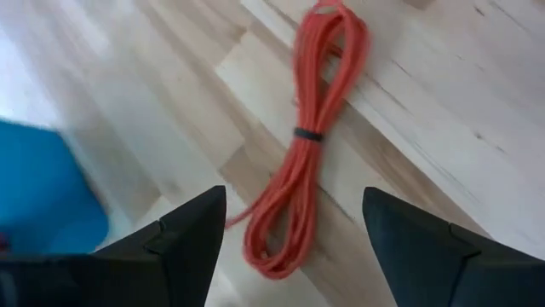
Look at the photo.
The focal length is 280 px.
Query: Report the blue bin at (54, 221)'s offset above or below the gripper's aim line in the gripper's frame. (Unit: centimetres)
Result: down: 4.6 cm
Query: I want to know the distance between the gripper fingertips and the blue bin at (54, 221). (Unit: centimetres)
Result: 17.2 cm
